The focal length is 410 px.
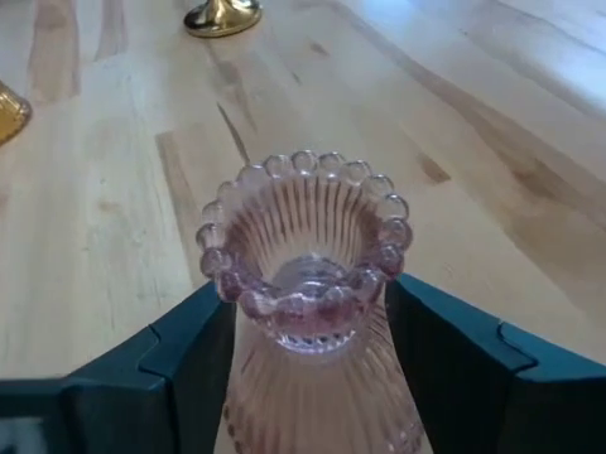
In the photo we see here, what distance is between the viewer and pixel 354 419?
4.97 inches

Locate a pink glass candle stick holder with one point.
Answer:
(306,296)

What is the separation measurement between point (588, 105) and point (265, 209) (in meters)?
0.212

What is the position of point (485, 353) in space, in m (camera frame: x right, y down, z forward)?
(0.029, 0.020, 0.066)

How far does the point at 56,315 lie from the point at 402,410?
0.472 feet

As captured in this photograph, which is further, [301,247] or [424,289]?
[301,247]

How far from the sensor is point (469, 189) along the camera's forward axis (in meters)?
0.196

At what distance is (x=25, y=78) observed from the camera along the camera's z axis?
31.4cm

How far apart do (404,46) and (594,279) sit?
0.646 feet

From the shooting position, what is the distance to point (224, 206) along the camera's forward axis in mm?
100

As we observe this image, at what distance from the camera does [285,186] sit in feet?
0.359

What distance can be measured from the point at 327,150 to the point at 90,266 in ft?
0.434

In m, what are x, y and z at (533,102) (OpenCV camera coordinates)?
(0.128, -0.069, 0.233)

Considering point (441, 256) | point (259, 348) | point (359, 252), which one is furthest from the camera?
point (441, 256)

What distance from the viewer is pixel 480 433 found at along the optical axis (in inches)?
2.69

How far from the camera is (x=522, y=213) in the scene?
0.184 m

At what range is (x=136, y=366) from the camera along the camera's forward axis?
2.34 inches

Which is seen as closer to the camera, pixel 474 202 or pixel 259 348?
pixel 259 348
